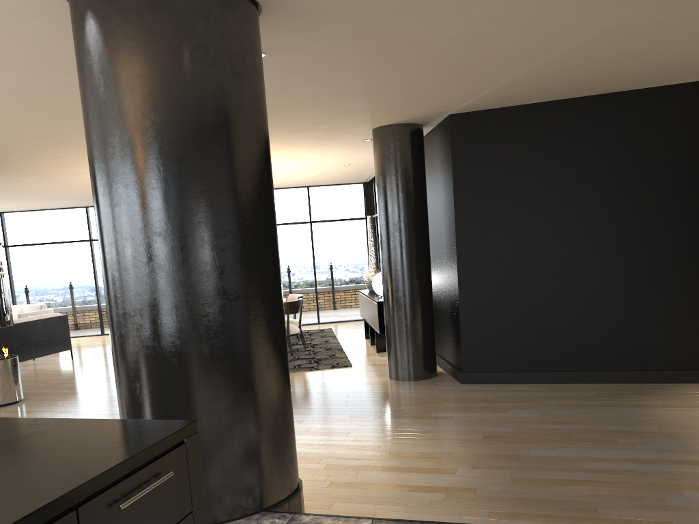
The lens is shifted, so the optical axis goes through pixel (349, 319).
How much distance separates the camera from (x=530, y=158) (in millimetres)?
5805

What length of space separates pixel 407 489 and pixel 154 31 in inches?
111

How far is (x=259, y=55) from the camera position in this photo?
118 inches

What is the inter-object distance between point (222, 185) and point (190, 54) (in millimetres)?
582

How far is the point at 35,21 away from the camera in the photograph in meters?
3.00

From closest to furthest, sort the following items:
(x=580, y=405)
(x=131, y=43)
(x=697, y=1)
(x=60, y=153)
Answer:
(x=131, y=43) < (x=697, y=1) < (x=580, y=405) < (x=60, y=153)

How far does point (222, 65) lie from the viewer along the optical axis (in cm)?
279

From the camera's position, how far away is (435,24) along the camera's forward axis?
11.3ft

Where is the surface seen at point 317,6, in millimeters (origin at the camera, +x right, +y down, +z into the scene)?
(-162, -1601, 3078)

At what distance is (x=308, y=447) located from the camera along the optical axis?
464 cm

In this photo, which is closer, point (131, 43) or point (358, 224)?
point (131, 43)

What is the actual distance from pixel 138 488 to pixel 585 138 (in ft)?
17.9

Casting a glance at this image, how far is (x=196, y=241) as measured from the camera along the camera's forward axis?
109 inches

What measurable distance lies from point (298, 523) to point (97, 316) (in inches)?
447

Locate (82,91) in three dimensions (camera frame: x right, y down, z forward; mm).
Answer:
(-1203, -1032, 2720)

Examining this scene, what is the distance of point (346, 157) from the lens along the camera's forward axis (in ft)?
27.4

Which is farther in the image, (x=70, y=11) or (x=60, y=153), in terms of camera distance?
(x=60, y=153)

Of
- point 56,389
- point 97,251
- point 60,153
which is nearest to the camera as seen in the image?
point 60,153

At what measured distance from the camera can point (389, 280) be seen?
257 inches

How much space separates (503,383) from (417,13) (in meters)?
3.89

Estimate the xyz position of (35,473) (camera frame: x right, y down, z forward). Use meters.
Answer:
(-0.69, 0.34, 1.32)

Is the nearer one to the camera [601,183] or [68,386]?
[601,183]

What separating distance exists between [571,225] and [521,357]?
1.38 meters
